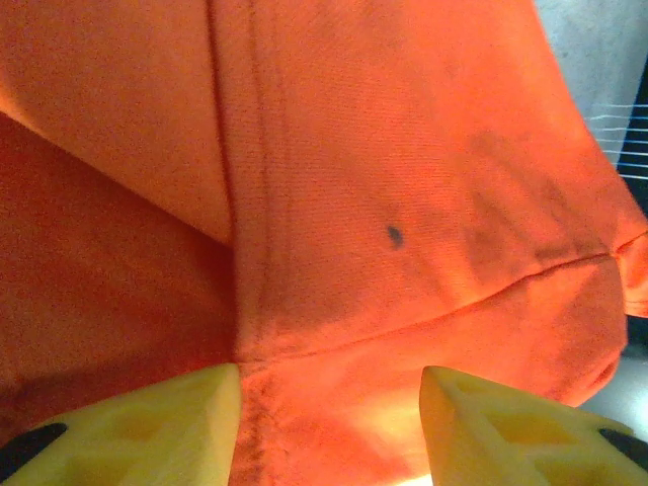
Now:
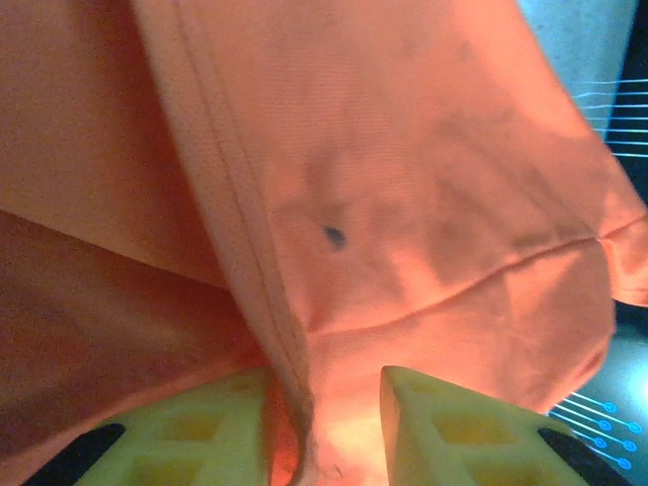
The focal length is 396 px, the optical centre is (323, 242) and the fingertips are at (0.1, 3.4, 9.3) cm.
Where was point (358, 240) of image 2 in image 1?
[412, 241]
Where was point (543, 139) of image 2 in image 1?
[559, 158]
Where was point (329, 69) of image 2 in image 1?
[386, 86]
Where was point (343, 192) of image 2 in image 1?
[400, 196]
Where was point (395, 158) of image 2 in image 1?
[439, 168]
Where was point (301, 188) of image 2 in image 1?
[367, 189]
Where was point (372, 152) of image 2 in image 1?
[420, 162]
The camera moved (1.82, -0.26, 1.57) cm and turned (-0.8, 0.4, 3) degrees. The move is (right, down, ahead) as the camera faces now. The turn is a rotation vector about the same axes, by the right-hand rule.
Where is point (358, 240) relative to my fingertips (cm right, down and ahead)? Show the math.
In image 1: (412, 241)
Lens distortion: small
Corrected for the turn = (412, 241) rotated by (0.8, -0.4, -3) degrees = (409, 231)
Parallax in x = 409 − 358 = 51 px
Pixels from centre = 409 − 323 = 86 px
Depth = (focal length × move right − pixels from centre × move ahead) ÷ parallax = (396 × 1.82 − 86 × 1.57) ÷ 51 = (720.72 − 135.02) ÷ 51 = 585.7 ÷ 51 = 11.5 cm
Right of the camera = (x − centre x) × depth ÷ focal length = (358 − 323) × 11.5 ÷ 396 = 1.0 cm
Down from the camera = (y − centre y) × depth ÷ focal length = (240 − 242) × 11.5 ÷ 396 = -0.1 cm
From the fingertips = (right, down, depth) − fingertips = (1.0, -0.1, 11.5) − (0.1, 3.4, 9.3) = (0.9, -3.5, 2.2) cm
Between the fingers? no
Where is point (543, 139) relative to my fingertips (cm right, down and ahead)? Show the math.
In image 1: (559, 158)
Lens distortion: small
Corrected for the turn = (559, 158) rotated by (0.8, -0.4, -3) degrees = (551, 140)
Parallax in x = 551 − 543 = 8 px, too small to triangulate
Depth ≈ 23.5 cm
Right of the camera ≈ 13.2 cm
Down from the camera ≈ -6.2 cm
From the fingertips = (right, down, depth) − fingertips = (13.2, -6.2, 23.5) − (0.1, 3.4, 9.3) = (13.1, -9.6, 14.2) cm
Between the fingers? no
